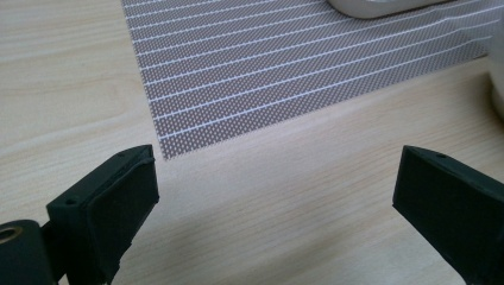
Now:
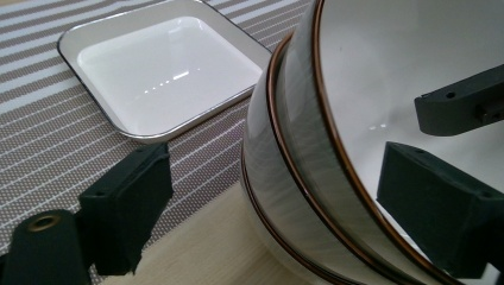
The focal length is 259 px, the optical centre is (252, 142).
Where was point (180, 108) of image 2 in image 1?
out of view
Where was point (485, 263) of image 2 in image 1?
on the gripper
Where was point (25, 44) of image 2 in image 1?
out of view
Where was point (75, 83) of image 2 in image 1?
out of view
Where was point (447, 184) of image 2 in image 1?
on the gripper
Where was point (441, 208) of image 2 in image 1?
on the gripper
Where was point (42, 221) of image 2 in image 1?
on the gripper
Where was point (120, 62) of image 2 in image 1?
out of view
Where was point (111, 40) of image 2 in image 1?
out of view
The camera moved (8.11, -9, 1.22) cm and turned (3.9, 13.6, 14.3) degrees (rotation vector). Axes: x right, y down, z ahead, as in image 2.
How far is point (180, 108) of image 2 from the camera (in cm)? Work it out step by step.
Match in image 1: out of view, so can't triangulate
Estimated depth ≈ 21.4 cm
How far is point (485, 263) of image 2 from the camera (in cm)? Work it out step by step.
Match in image 1: it moves with the camera, so can't triangulate
Estimated depth ≈ 5.9 cm
